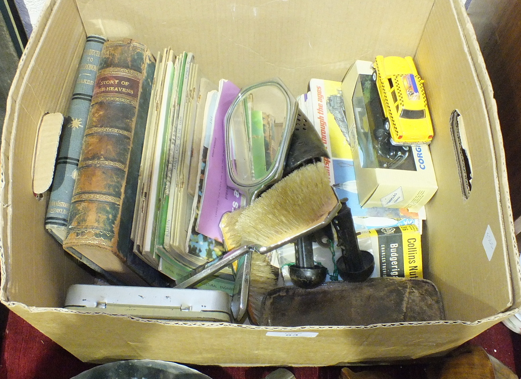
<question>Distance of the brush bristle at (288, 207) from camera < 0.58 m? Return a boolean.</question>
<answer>true</answer>
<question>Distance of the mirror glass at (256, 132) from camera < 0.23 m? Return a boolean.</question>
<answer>false</answer>
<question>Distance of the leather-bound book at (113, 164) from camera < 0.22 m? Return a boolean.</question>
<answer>false</answer>
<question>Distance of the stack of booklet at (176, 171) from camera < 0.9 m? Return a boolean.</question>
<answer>true</answer>
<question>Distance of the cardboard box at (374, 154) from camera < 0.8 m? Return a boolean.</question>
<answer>true</answer>
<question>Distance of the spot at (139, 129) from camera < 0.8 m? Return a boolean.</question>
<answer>true</answer>
